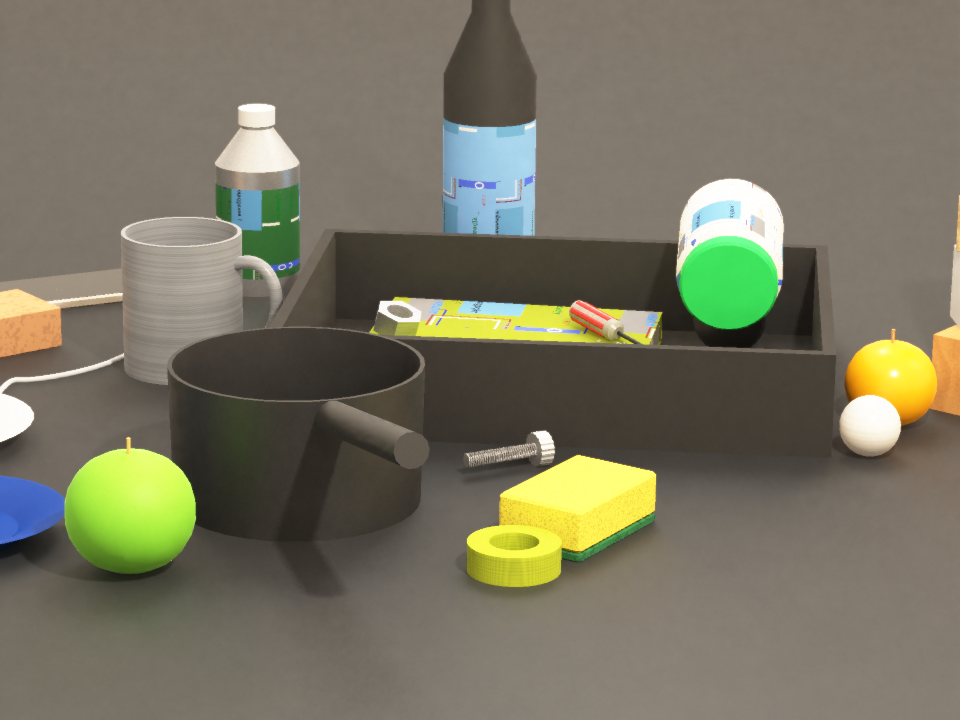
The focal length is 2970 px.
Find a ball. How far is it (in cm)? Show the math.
Position in the image: (870, 425)
Opposite edges: (848, 404), (891, 447)
Apparent span = sqrt((891 - 848)^2 + (447 - 404)^2) = 61 px
Actual span: about 4.2 cm
Depth = focal length * actual span / apparent span = 2970 * 4.2 / 61 = 204.5 cm
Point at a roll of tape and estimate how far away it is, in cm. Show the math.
Position in the image: (514, 555)
Opposite edges: (467, 556), (560, 556)
Apparent span = 560 - 467 = 93 px
Actual span: about 5.8 cm
Depth = focal length * actual span / apparent span = 2970 * 5.8 / 93 = 185.2 cm
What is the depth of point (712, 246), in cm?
218.1
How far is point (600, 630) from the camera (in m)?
1.769
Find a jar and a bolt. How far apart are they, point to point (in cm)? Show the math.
Jar: at (730, 254), depth: about 218.2 cm
Bolt: at (531, 450), depth: about 204.6 cm
Offset across the image: about 20.4 cm
Depth offset = 218.2 - 204.6 = 13.6 cm
Straight-line distance = sqrt(offset across the image^2 + depth offset^2) = sqrt(20.4^2 + 13.6^2) = 24.5 cm
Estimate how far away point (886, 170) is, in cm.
291.8
